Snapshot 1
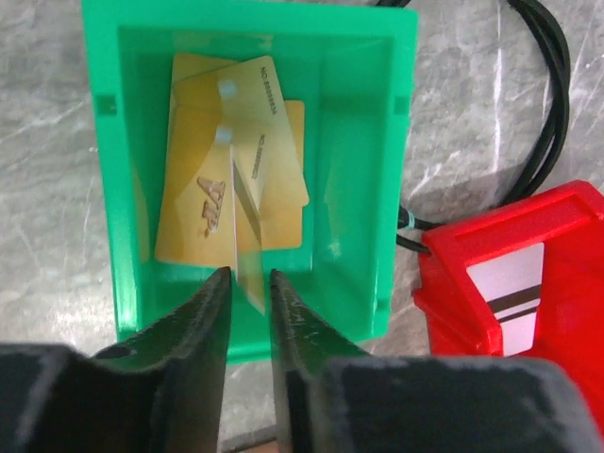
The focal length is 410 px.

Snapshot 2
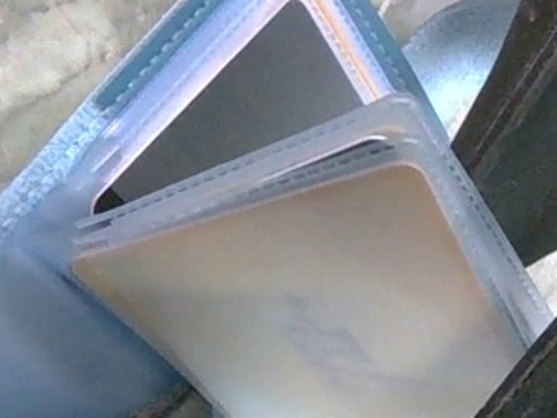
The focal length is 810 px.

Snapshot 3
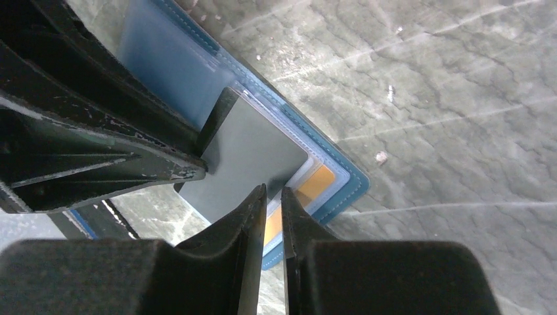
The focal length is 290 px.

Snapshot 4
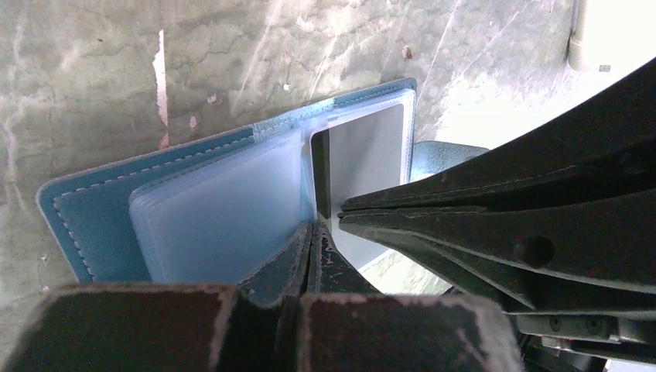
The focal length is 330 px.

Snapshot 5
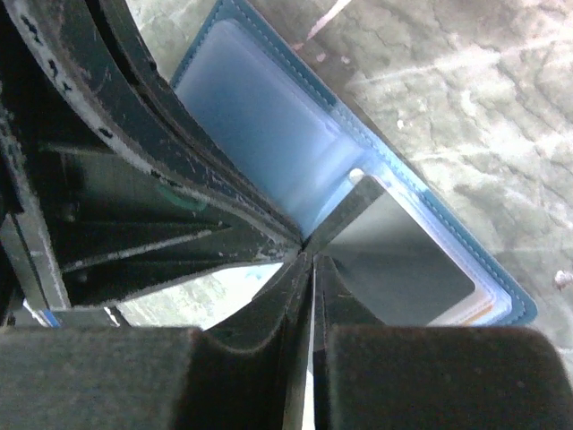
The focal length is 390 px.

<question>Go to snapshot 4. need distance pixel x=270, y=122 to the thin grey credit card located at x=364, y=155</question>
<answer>2.1 inches</answer>
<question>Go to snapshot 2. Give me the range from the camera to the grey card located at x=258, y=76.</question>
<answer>6.3 inches</answer>
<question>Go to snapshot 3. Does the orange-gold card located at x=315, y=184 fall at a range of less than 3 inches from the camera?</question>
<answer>no</answer>
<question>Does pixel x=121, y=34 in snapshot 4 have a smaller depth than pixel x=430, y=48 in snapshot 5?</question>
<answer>yes</answer>
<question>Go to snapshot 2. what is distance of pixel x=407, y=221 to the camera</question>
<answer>4.4 inches</answer>
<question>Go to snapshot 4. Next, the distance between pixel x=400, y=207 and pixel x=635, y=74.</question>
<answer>2.9 inches</answer>
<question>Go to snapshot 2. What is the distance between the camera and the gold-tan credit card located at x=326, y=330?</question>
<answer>5.0 inches</answer>
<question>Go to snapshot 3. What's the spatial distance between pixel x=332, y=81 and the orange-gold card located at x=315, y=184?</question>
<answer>2.1 inches</answer>
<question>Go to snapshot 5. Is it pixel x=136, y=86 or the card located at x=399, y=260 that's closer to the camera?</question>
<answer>pixel x=136, y=86</answer>
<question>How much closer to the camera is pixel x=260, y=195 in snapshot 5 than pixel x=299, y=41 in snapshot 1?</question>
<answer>1.1 inches</answer>
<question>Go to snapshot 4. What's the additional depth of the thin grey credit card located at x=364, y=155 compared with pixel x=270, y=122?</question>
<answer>1.5 inches</answer>
